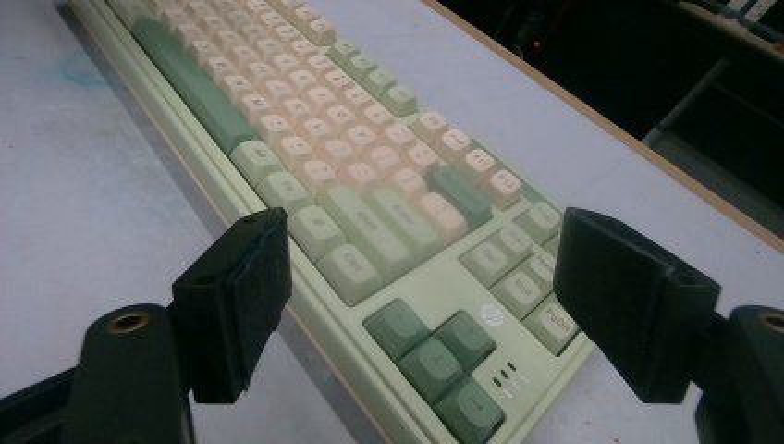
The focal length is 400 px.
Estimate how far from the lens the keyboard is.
8.2 in
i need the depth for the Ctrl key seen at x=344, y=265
6.1 in
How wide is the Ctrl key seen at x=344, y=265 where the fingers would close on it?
0.9 in
